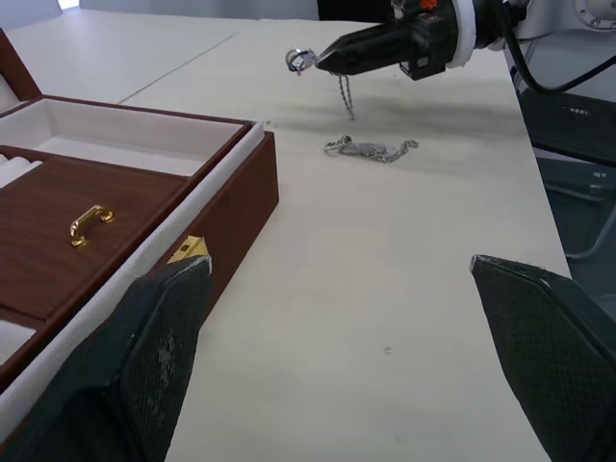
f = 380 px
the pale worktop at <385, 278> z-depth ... 8 inches.
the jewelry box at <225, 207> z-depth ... 7 inches.
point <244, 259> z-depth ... 8 inches.
